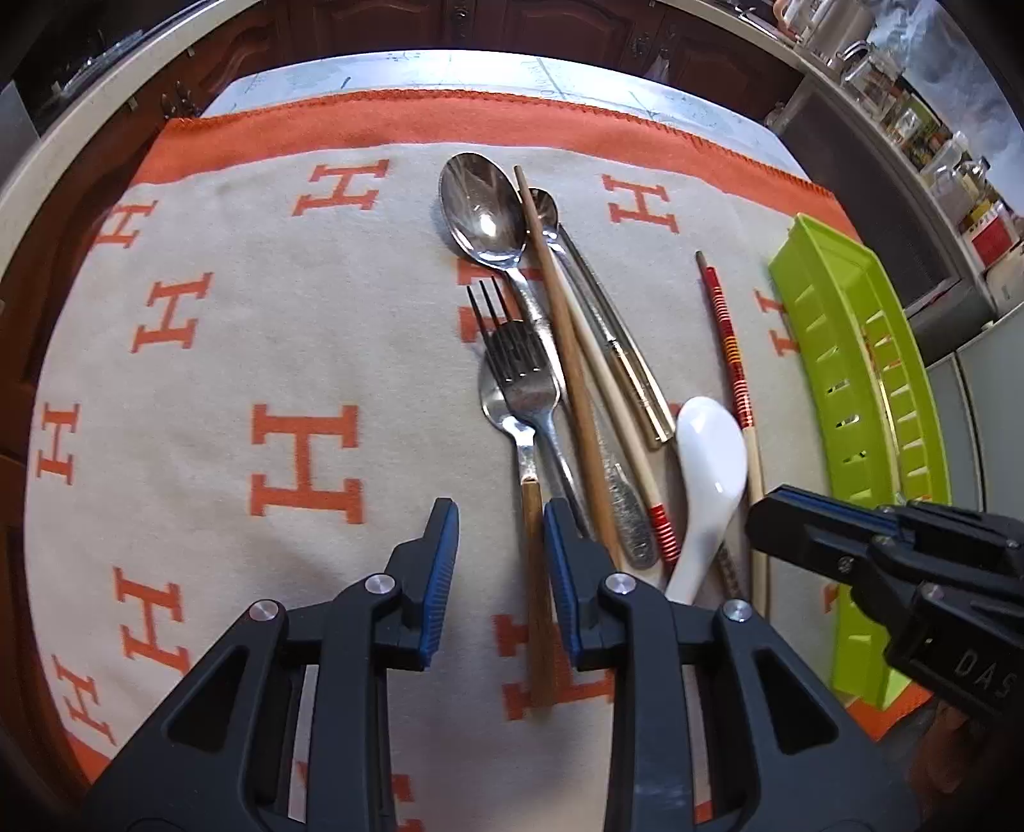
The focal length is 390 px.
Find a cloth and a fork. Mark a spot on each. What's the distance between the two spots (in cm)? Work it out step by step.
Cloth: pixel (264, 336), depth ≈ 14.0 cm
Fork: pixel (517, 359), depth ≈ 14.4 cm
Difference across the image ≈ 10.4 cm
Depth difference = 14.4 − 14.0 = 0.4 cm
Total distance = √(difference across the image² + depth difference²) = √(10.4² + 0.4²) = 10.4 cm
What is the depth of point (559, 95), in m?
0.245
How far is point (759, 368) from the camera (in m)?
0.169
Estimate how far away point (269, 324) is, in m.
0.142
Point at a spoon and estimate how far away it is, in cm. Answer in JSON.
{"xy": [712, 452], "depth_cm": 13.3}
